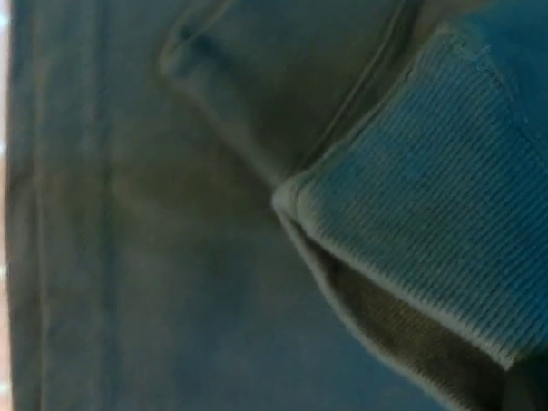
* **distance from camera to the spot at column 101, row 145:** 0.252 m
* **distance from camera to the spot at column 19, row 108:** 0.246 m
* **range the spot at column 246, row 257 to the spot at column 15, row 35:** 0.097 m
* **the spot at column 287, row 269 camera distance:** 0.269 m
